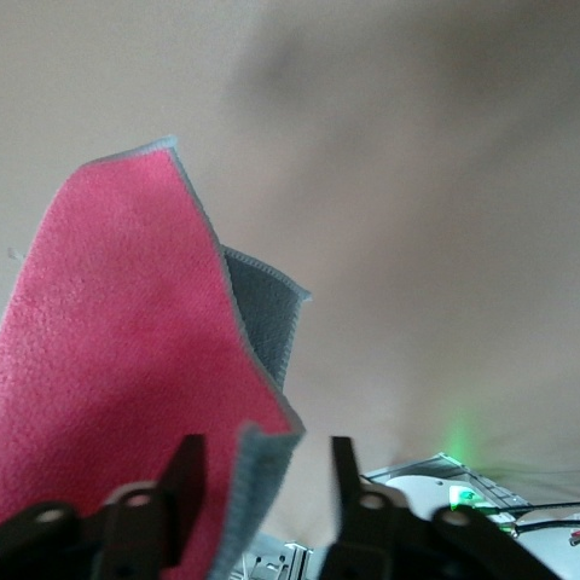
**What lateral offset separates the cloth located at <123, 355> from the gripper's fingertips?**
left: 5 cm

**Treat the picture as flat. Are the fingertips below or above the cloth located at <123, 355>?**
below

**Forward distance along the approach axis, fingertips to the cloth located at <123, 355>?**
1 cm

